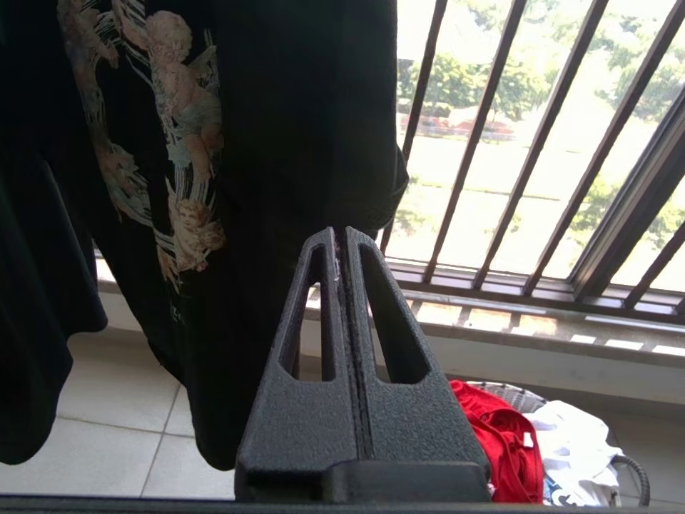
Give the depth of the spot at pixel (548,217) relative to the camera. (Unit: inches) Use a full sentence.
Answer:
The depth of the spot at pixel (548,217) is 44.0 in.
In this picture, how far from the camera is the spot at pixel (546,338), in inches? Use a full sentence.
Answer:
From the viewpoint of this photo, the spot at pixel (546,338) is 46.4 in away.
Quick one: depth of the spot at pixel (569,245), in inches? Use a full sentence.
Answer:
The depth of the spot at pixel (569,245) is 46.9 in.
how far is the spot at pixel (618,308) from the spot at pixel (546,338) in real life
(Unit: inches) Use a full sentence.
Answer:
The segment joining the spot at pixel (546,338) and the spot at pixel (618,308) has a length of 8.0 in.
